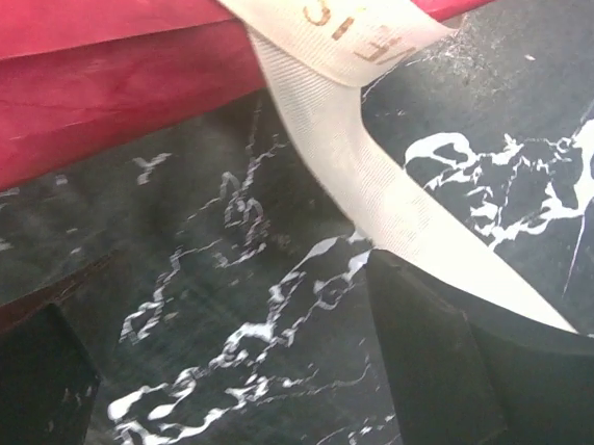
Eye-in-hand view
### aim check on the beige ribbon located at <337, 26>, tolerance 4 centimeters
No

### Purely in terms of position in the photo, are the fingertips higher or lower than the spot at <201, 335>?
Higher

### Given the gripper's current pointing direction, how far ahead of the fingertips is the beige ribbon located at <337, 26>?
10 millimeters

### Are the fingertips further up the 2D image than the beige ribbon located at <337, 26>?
No

